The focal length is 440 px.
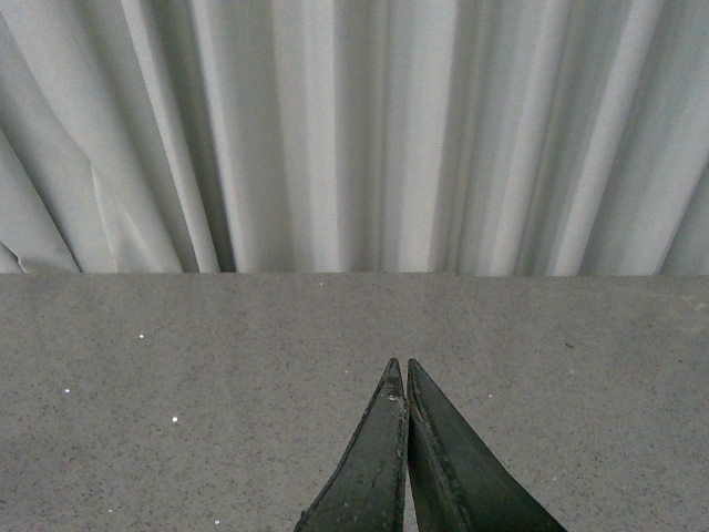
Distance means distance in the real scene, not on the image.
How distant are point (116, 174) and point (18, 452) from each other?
0.33 metres

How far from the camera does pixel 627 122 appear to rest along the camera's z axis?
568mm

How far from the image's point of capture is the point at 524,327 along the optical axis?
547 millimetres

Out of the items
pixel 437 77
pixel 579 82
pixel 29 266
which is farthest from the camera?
pixel 29 266

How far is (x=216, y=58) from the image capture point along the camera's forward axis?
502 mm

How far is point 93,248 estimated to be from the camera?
25.53 inches

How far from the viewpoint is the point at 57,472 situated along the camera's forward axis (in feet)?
1.25

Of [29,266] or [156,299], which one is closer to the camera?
[156,299]

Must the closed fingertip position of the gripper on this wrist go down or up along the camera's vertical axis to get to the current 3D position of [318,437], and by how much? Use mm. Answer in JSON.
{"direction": "down", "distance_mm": 133}

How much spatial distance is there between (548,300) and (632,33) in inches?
12.85

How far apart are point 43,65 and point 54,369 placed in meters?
0.34

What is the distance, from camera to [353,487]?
6.3 cm

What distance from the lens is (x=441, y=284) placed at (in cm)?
63.2

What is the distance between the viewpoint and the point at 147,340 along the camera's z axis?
20.86 inches

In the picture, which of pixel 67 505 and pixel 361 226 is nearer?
pixel 67 505

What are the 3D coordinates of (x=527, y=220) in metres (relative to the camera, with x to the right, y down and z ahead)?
(0.250, -0.074, 0.637)

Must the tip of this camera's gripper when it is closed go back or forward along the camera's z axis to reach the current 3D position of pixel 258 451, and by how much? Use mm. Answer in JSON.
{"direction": "forward", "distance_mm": 299}

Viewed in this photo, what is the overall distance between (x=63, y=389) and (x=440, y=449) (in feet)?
1.70

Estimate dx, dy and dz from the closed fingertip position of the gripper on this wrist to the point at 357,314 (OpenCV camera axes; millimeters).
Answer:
(-5, 33, 472)

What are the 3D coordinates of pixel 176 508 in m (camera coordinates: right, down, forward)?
(-0.145, 0.192, 0.355)

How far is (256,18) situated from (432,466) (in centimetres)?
56.2

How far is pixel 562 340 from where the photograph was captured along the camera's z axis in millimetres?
526

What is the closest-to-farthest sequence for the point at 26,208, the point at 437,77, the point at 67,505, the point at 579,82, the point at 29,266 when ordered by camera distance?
the point at 67,505 < the point at 437,77 < the point at 579,82 < the point at 26,208 < the point at 29,266

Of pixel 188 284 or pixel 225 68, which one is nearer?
pixel 225 68

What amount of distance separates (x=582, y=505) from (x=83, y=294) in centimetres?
63.9

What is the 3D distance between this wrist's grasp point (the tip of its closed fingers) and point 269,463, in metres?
0.34

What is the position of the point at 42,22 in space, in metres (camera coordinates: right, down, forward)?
(-0.324, -0.258, 0.454)
